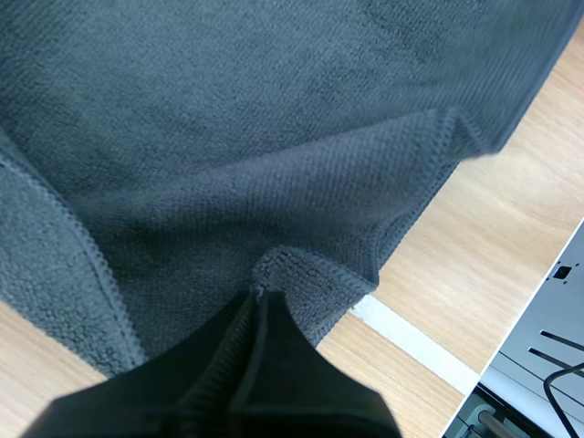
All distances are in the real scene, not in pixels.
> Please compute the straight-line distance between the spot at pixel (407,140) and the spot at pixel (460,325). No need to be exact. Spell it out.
Nine centimetres
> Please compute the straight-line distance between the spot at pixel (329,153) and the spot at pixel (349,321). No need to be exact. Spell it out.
Eight centimetres
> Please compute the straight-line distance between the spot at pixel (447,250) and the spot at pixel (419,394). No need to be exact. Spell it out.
Seven centimetres
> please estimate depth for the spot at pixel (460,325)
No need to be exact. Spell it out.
Seventeen centimetres
